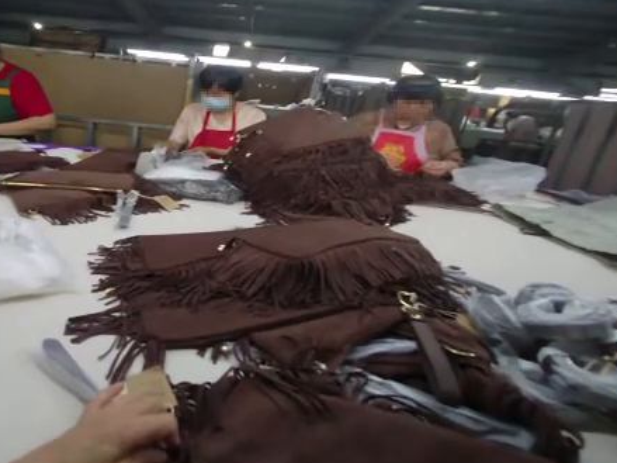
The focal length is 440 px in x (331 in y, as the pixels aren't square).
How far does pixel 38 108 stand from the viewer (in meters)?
1.719

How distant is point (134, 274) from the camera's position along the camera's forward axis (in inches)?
26.15

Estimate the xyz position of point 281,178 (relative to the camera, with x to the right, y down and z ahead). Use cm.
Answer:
(-7.0, -18.1, 112.2)

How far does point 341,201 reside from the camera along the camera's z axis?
3.700 feet

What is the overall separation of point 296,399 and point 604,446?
11.68 inches

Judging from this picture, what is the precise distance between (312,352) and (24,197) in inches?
32.45

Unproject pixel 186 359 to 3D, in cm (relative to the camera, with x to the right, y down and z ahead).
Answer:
(-14.5, 19.6, 53.6)

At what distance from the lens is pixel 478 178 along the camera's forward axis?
1693 millimetres

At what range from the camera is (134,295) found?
24.30 inches

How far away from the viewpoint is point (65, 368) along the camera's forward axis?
457mm

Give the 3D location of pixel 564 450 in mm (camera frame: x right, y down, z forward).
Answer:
(214, 248, 494)

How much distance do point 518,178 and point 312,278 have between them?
1.344m

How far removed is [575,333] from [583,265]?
1.735ft

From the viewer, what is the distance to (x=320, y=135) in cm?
119.3

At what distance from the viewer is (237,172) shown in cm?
121.5

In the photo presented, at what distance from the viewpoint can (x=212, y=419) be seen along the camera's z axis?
1.446 ft
